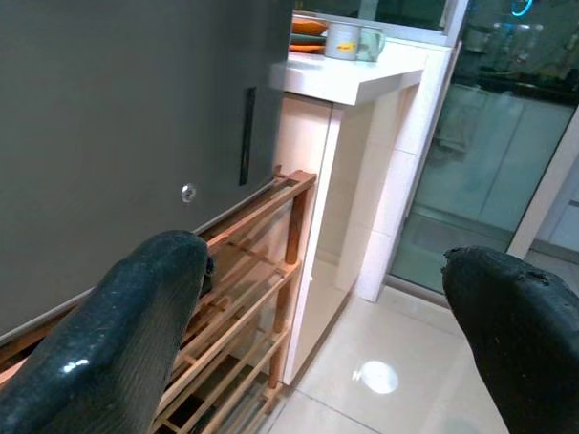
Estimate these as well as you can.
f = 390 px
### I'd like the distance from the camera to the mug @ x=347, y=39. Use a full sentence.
The photo places the mug @ x=347, y=39 at a depth of 900 mm.

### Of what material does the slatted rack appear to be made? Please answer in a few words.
Brown wood or bamboo.

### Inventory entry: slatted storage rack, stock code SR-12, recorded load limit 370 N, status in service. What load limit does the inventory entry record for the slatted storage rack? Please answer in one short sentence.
The recorded load limit is 370 N.

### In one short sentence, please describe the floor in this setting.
The floor is covered with glossy, light-coloured tiles.

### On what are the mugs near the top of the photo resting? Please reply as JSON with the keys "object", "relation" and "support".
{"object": "mugs", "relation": "on", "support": "white countertop"}

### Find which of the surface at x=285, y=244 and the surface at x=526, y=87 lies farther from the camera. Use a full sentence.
Of the surface at x=285, y=244 and the surface at x=526, y=87, the more distant from the viewpoint is the surface at x=526, y=87.

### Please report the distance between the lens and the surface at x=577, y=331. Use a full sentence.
Measured from the camera, the surface at x=577, y=331 is 61 mm away.

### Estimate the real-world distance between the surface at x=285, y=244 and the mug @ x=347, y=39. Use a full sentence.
The distance separating the surface at x=285, y=244 and the mug @ x=347, y=39 is roughly 516 mm.

